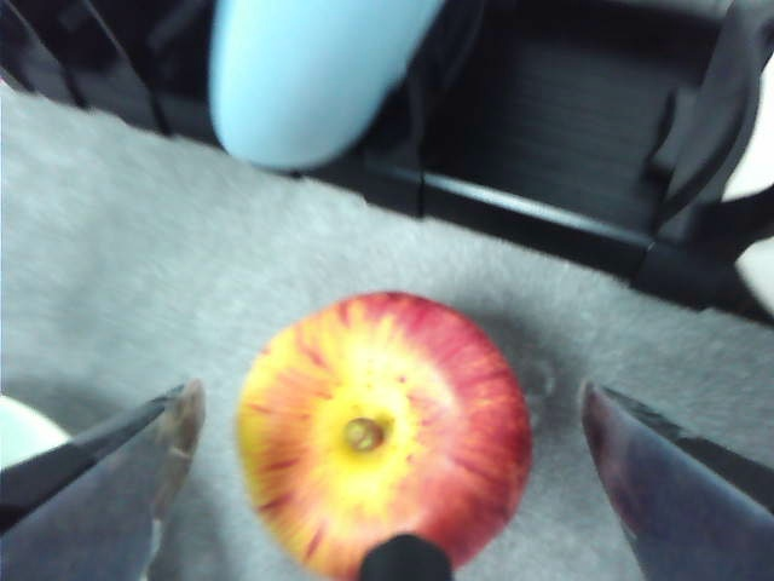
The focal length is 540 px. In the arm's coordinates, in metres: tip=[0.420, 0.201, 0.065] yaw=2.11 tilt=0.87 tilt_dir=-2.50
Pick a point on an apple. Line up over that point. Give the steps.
Apple: at (383, 426)
Spot straight below the gripper: (396, 394)
Offset right in the image ≈ -0.001 m
Offset up in the image ≈ -0.011 m
Image right, in the arm's axes = (cos(yaw), sin(yaw)) = (cos(2.11), sin(2.11)) = (-0.513, 0.858)
Image up, in the arm's axes = (-sin(yaw), cos(yaw)) = (-0.858, -0.513)
Move = offset right · image right + offset up · image up = -0.001 · (-0.513, 0.858) + (-0.011) · (-0.858, -0.513) = (0.010, 0.005) m
New position = tip + move = (0.420, 0.201) + (0.010, 0.005) = (0.430, 0.206) m
Distance to move = √(0.010² + 0.005²) = 0.011 m
Already lined up (within 0.02 m)? 0.011 < 0.02, so yes
